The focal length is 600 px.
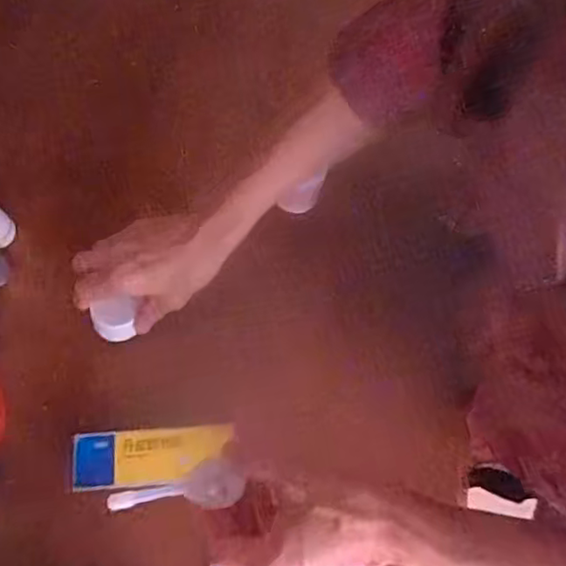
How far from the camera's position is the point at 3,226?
0.51 m

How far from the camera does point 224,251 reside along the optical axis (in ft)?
1.46

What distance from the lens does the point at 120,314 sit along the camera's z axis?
492 millimetres

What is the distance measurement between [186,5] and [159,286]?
0.41 meters

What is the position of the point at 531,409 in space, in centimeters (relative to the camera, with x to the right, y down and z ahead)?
(13.2, 6.4, 36.4)

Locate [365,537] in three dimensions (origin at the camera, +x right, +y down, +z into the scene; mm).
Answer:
(42, 137, 380)

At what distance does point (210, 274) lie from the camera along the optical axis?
45.5 centimetres

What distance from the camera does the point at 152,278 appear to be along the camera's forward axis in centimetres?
45.1

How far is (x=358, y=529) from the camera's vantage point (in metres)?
0.38

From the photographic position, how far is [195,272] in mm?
452

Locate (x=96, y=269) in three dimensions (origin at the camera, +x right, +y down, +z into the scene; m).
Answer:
(-0.150, -0.012, 0.468)

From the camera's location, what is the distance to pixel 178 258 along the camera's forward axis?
447 millimetres

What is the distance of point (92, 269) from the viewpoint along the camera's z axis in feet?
1.54
